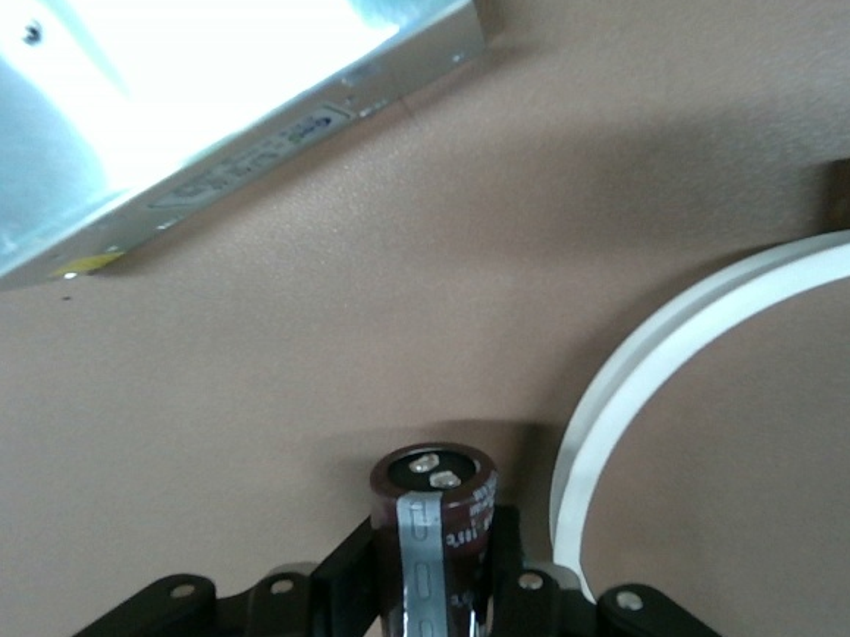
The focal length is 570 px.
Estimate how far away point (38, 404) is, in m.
0.174
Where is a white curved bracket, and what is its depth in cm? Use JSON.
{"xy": [774, 275], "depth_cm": 12.7}
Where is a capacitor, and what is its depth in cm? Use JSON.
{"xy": [432, 488], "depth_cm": 12.9}
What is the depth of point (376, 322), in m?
0.158
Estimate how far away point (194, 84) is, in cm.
11.0
